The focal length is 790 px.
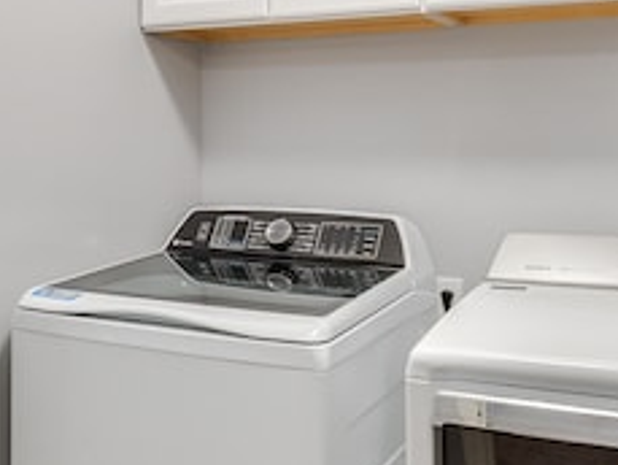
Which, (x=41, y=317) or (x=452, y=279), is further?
(x=452, y=279)

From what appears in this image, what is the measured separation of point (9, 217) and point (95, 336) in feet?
1.04

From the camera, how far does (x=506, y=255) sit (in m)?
1.85

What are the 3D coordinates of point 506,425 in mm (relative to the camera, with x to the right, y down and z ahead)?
(300, 290, 1298)

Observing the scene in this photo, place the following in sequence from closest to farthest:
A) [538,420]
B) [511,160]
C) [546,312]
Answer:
[538,420], [546,312], [511,160]

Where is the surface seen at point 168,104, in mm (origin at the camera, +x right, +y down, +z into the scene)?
(-391, -358, 2119)

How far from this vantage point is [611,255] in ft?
5.81

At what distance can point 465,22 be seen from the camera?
76.1 inches

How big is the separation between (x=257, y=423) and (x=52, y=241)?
0.64 meters

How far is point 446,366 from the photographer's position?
1.33 m

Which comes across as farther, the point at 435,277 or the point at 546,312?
the point at 435,277

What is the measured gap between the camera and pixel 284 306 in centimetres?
153

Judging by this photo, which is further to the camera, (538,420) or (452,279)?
(452,279)

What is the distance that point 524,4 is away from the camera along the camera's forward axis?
163cm

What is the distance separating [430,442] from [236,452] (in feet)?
1.12

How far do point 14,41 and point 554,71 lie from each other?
1261 mm

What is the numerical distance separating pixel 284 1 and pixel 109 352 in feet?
2.89

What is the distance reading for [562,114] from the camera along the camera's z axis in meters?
1.93

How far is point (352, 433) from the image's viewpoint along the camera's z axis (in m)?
1.48

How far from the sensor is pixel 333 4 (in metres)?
1.75

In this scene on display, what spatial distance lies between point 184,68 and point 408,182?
706mm

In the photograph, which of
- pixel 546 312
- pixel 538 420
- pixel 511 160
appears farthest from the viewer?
pixel 511 160

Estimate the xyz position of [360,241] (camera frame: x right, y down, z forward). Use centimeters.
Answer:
(12, 1, 193)
